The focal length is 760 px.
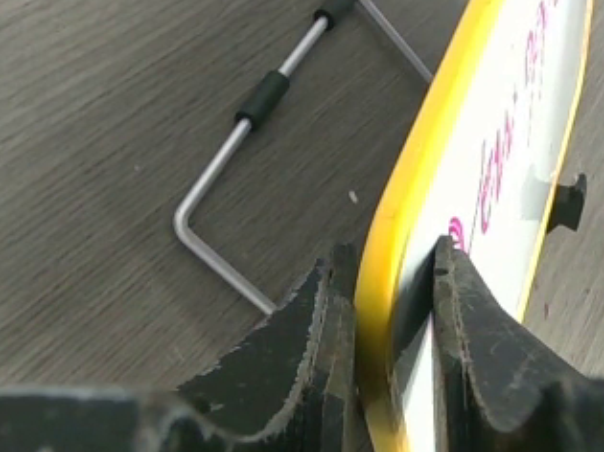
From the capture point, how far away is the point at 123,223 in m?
0.251

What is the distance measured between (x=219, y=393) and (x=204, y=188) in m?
0.196

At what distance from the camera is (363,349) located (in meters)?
0.121

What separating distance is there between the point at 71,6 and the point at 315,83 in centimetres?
10.2

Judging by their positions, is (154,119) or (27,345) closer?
(27,345)

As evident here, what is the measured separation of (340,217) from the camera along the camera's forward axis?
0.309 meters

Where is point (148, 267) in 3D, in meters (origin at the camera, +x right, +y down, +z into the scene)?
(-0.048, 0.013, 0.253)

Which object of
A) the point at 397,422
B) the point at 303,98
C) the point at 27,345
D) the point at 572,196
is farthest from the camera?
the point at 572,196

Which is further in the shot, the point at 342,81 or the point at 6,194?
the point at 342,81

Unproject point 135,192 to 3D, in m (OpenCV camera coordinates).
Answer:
(-0.053, -0.011, 0.255)

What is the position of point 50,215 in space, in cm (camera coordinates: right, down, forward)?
(-7.4, -0.4, 23.7)

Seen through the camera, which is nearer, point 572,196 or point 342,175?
point 342,175

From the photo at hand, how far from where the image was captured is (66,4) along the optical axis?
0.253 metres

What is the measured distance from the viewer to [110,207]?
0.817 ft

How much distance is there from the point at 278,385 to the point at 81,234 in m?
0.174

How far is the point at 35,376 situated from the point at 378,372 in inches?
5.30

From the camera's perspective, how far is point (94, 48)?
25.6 centimetres

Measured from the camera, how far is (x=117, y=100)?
0.258 metres

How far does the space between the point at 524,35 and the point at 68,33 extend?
148mm

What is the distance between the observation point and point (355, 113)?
0.327 metres

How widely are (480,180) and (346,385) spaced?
94 mm

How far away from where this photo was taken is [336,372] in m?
0.087

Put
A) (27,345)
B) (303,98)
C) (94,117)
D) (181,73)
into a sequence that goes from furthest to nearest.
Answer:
1. (303,98)
2. (181,73)
3. (94,117)
4. (27,345)
